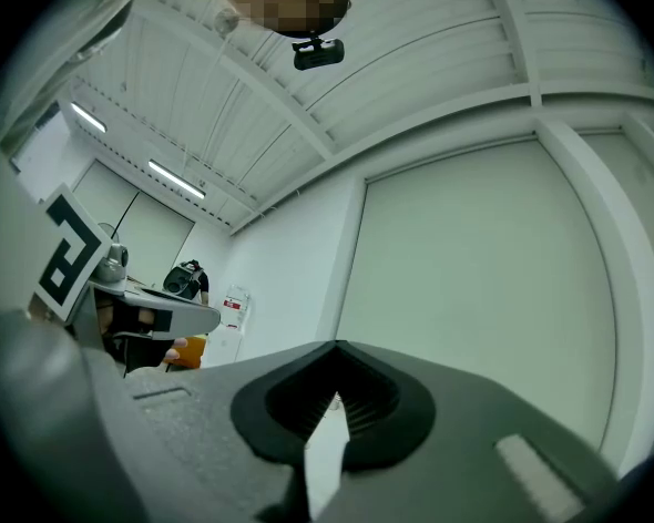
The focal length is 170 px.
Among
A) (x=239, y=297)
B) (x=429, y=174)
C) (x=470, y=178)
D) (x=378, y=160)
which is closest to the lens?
(x=470, y=178)

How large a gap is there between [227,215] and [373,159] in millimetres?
3063

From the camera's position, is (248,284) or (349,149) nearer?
(349,149)

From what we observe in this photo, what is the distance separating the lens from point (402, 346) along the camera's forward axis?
72.8 centimetres

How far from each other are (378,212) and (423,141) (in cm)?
64.5

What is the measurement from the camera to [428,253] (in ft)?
2.744

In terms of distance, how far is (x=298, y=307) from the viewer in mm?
1139

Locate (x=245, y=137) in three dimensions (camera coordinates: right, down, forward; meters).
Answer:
(-0.947, -1.409, 1.568)

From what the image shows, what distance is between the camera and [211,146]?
67.64 inches

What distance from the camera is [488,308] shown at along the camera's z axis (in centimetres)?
53.9

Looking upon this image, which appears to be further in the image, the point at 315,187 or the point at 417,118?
the point at 315,187

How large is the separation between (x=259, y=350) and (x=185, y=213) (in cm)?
366.8

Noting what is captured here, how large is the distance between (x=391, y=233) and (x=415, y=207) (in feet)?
0.785

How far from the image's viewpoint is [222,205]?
284.5 centimetres

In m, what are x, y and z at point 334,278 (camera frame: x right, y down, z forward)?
(0.047, 0.113, 1.095)

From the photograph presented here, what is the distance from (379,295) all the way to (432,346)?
39.5 centimetres

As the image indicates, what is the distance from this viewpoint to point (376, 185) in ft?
4.483

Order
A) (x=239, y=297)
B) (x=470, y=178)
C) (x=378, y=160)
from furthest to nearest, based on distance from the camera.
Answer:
(x=239, y=297) > (x=378, y=160) > (x=470, y=178)

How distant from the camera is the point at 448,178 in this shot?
909 millimetres

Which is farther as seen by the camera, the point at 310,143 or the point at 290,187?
the point at 290,187

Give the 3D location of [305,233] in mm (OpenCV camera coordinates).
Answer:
(-197, -256, 1503)

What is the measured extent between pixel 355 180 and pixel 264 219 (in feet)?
5.462

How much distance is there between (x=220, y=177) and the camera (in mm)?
2201
